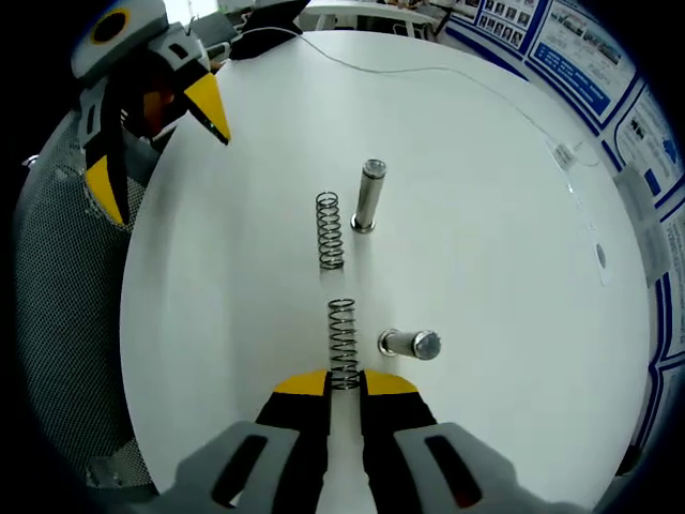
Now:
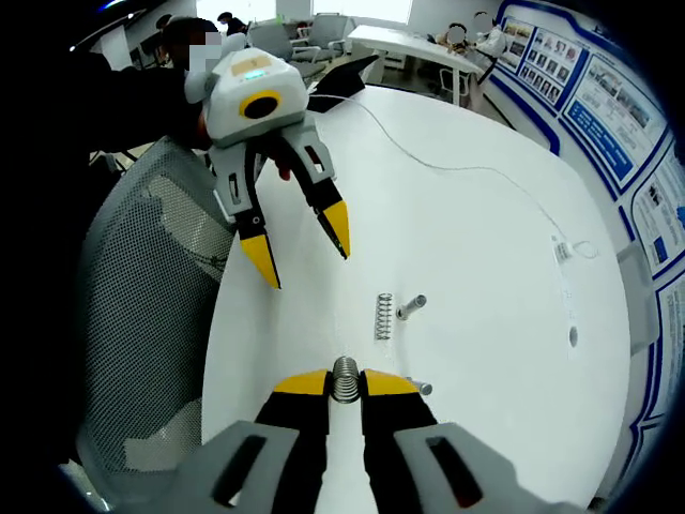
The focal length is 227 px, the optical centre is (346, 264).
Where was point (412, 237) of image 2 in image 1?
[364, 130]
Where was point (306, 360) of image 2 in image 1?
[218, 319]
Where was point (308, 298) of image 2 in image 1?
[218, 226]
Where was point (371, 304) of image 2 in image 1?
[309, 216]
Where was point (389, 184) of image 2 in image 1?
[328, 89]
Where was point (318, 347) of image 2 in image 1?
[232, 296]
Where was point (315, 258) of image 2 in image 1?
[229, 176]
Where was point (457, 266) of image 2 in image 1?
[437, 157]
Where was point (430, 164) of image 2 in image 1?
[381, 71]
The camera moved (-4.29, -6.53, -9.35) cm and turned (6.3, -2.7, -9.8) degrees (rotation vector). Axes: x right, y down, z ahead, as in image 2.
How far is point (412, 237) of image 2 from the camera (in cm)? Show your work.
In image 1: (364, 130)
Lens distortion: too large to triangulate
Depth ≈ 29.5 cm
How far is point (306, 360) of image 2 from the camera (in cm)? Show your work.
In image 1: (218, 319)
Lens distortion: too large to triangulate
Depth ≈ 22.4 cm
